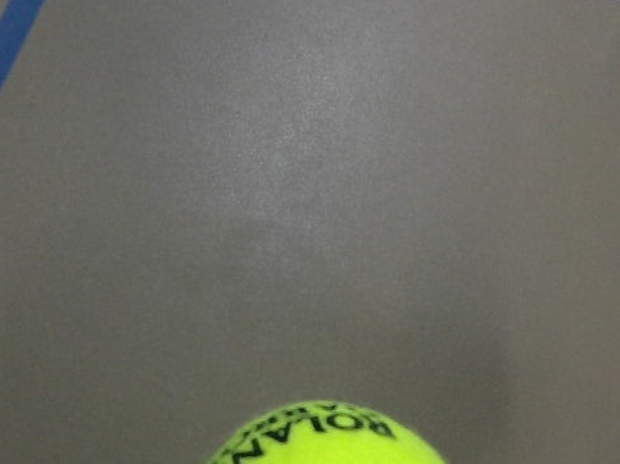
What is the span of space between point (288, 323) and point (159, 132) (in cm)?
7.3

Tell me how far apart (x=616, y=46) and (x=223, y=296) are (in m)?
0.187

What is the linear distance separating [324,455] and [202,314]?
66 millimetres

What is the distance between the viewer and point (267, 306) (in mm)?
181

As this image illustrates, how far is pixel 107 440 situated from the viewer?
0.529 feet

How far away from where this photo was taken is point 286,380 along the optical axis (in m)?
0.177

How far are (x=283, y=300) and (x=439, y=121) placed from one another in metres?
0.087

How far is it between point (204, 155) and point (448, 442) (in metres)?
0.116

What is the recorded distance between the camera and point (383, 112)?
8.21 inches

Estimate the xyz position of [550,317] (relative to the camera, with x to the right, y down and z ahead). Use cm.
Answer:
(8.0, 2.8, 20.3)

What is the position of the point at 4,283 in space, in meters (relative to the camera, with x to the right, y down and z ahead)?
(-0.087, 0.015, 0.164)

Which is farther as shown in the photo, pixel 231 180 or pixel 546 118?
pixel 546 118

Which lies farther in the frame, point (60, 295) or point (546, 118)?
point (546, 118)

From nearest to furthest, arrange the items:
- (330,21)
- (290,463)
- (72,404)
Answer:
(290,463) < (72,404) < (330,21)

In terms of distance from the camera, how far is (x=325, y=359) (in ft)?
0.594

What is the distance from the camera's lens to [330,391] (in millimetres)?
179

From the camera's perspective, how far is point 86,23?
19.0cm

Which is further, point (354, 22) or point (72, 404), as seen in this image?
point (354, 22)

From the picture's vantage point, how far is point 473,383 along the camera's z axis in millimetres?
190

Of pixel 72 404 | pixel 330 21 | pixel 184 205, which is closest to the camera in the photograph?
pixel 72 404

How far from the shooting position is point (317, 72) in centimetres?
20.6

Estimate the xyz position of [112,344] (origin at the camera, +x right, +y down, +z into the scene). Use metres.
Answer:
(-0.057, 0.032, 0.168)

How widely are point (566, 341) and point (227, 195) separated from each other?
0.399ft
